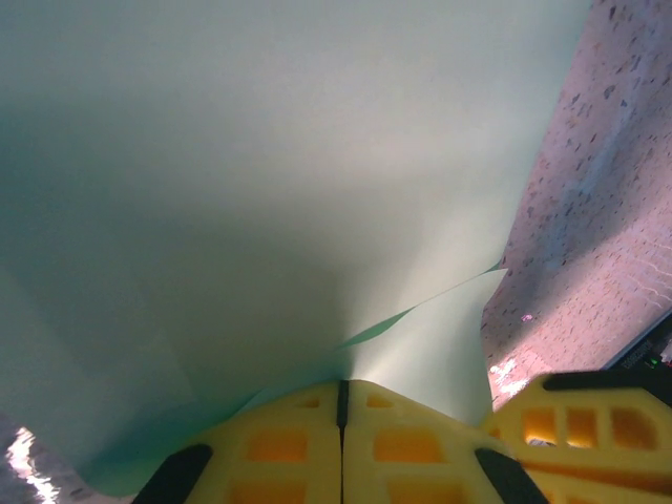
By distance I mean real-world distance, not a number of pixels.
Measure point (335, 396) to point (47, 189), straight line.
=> 2.3in
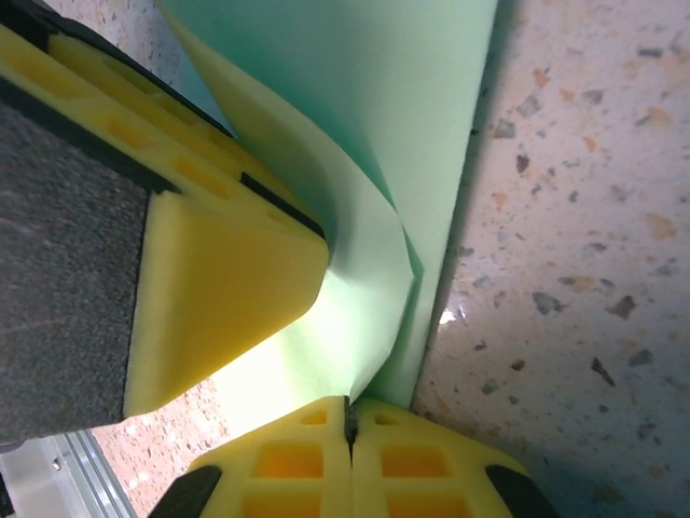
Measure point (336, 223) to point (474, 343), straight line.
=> 1.4in
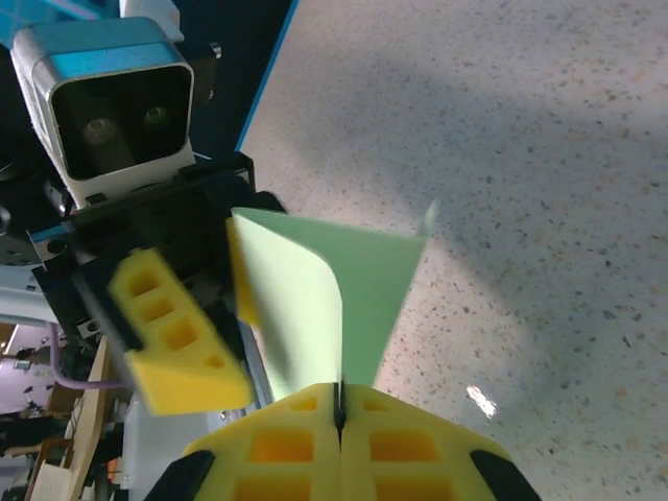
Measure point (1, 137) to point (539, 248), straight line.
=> 9.8in
